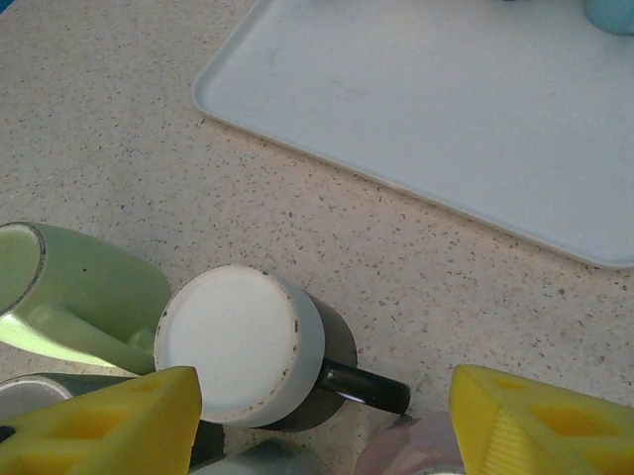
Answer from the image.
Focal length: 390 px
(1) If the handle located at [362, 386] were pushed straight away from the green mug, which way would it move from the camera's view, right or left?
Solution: right
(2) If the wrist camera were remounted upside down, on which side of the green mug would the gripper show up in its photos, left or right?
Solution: left
